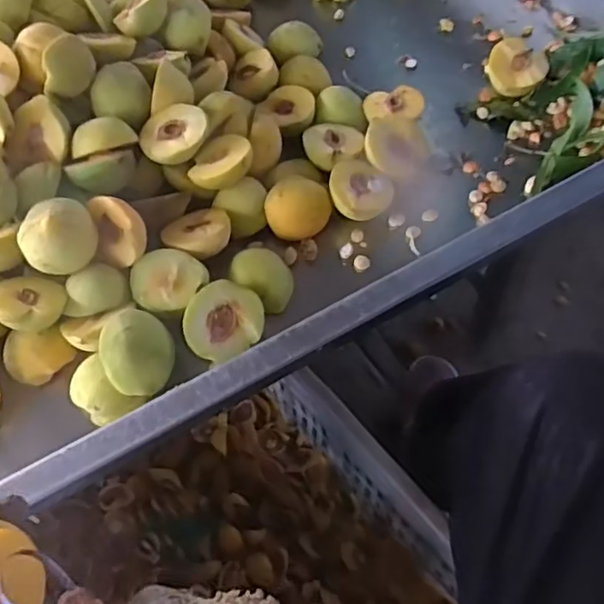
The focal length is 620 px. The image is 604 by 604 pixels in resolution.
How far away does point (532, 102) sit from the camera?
64.7 cm

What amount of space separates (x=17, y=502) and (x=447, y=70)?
61.0cm

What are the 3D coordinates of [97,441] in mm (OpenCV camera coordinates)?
(-142, 97, 434)

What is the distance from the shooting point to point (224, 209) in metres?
0.58

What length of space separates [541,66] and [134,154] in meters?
0.41

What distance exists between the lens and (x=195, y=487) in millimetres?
753

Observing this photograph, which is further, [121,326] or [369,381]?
[369,381]

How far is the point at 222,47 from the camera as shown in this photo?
0.69 metres

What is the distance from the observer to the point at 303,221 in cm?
57.7

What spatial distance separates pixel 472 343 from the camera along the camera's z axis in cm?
97.9

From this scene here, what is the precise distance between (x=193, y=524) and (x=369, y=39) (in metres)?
0.62

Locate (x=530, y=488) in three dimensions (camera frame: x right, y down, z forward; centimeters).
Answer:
(14.9, 12.1, 40.8)

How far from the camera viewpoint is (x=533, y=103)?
0.65m

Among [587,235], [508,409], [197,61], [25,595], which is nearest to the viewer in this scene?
[25,595]

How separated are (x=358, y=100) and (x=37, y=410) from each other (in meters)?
0.43

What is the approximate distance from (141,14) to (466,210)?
38.8cm

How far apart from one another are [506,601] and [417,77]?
537 mm

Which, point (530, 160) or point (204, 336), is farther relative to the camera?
point (530, 160)

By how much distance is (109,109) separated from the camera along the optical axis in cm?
58.6

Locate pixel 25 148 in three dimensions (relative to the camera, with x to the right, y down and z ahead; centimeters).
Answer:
(-25.0, -13.8, 56.3)

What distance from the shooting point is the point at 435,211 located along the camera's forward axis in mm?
590

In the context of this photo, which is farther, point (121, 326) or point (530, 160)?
point (530, 160)

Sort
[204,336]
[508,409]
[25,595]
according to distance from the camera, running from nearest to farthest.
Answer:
1. [25,595]
2. [508,409]
3. [204,336]
